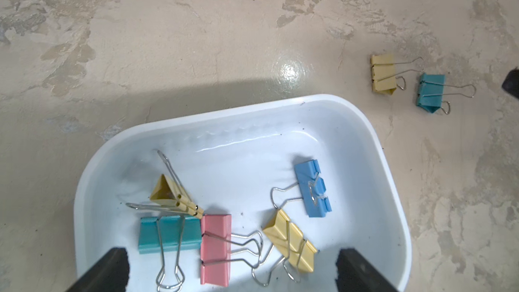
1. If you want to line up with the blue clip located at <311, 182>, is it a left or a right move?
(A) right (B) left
A
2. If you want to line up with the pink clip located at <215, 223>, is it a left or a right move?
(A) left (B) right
A
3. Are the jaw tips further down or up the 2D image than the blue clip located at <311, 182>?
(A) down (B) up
A
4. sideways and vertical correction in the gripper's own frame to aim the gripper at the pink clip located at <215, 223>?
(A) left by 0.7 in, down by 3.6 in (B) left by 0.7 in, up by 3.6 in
A
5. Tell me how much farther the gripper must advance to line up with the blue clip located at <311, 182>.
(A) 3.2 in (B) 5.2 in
B
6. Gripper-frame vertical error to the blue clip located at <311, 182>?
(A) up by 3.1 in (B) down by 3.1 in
B
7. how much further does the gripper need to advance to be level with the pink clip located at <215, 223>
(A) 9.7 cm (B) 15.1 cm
A
